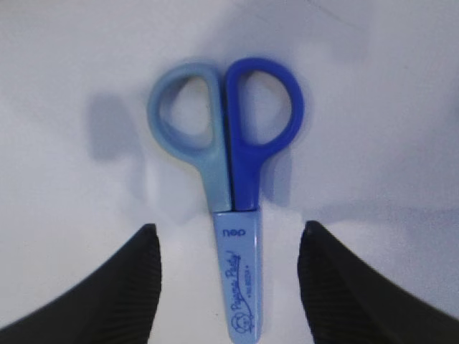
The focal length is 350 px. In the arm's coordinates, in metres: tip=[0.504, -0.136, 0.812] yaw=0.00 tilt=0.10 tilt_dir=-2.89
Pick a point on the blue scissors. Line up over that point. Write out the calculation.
Blue scissors: pixel (228, 186)
Where the gripper would land: (229, 213)
Offset right in the picture ≈ -0.001 m
Offset up in the picture ≈ 0.010 m
Picture right, in the arm's axes = (cos(yaw), sin(yaw)) = (cos(0.00), sin(0.00)) = (1.000, 0.000)
Picture up, in the arm's axes = (-sin(yaw), cos(yaw)) = (0.000, 1.000)
Move = offset right × picture right + offset up × picture up = -0.001 × (1.000, 0.000) + 0.010 × (0.000, 1.000) = (-0.001, 0.010) m
New position = tip + move = (0.504, -0.136) + (-0.001, 0.010) = (0.503, -0.126) m
Distance to move = √((-0.001)² + 0.010²) = 0.010 m
Lined up before moving (within 0.02 m)? 0.010 < 0.02, so yes
